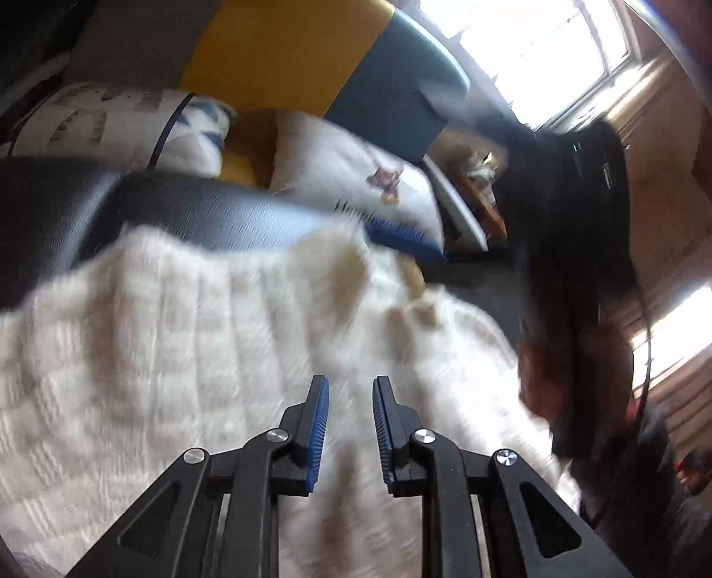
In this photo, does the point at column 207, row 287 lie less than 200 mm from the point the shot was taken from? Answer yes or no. Yes.
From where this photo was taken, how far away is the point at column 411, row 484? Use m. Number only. 0.069
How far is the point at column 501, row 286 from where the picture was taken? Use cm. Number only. 19.4
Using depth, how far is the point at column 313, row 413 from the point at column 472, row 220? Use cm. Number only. 79.5
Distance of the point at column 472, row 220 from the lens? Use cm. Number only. 73.8
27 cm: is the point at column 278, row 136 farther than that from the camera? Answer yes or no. Yes.
